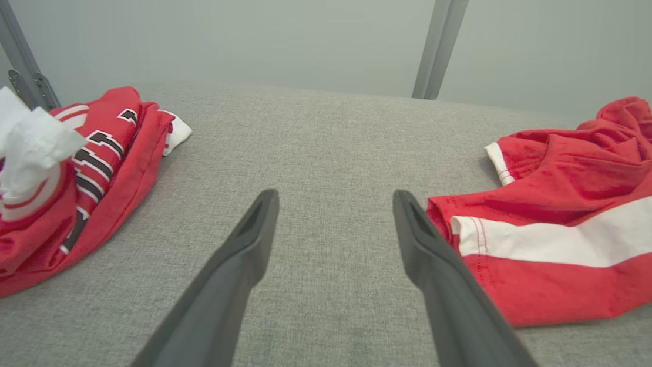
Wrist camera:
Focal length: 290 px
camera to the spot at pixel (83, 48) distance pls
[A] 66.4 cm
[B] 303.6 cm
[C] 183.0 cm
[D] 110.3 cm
A
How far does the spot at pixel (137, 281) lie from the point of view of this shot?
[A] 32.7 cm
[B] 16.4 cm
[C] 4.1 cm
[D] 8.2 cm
B
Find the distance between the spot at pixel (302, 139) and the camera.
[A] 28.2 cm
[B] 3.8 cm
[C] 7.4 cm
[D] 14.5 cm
A
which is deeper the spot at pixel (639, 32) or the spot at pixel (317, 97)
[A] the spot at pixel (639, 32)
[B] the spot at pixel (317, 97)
A
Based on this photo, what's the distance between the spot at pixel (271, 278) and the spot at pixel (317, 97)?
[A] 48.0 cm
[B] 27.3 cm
B
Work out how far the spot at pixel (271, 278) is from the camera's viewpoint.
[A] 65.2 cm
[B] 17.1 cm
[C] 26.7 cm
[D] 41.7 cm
B
